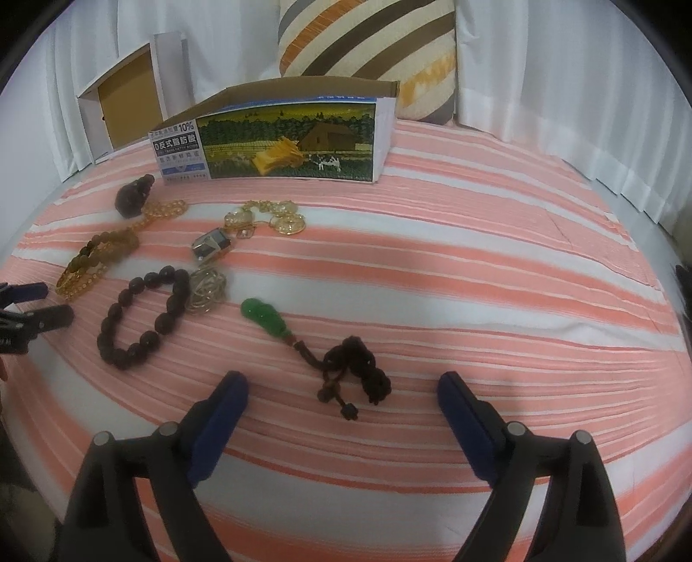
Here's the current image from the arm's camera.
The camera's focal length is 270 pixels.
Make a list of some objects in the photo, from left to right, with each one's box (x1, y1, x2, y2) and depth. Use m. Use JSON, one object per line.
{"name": "black bead bracelet", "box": [96, 265, 190, 370], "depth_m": 0.114}
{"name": "black carved figurine", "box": [115, 174, 155, 219], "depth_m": 0.208}
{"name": "printed cardboard box", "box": [149, 77, 398, 182], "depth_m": 0.196}
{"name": "green jade pendant", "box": [241, 298, 293, 342], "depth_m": 0.135}

